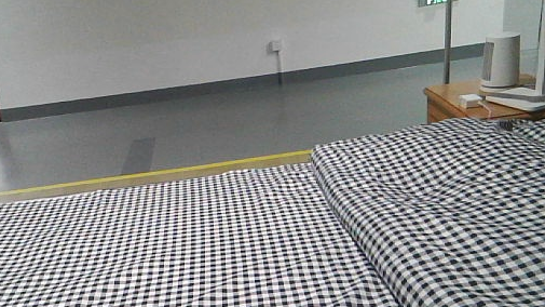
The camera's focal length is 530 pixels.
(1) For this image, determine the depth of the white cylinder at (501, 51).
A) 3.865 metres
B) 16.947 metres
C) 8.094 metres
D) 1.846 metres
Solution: D)
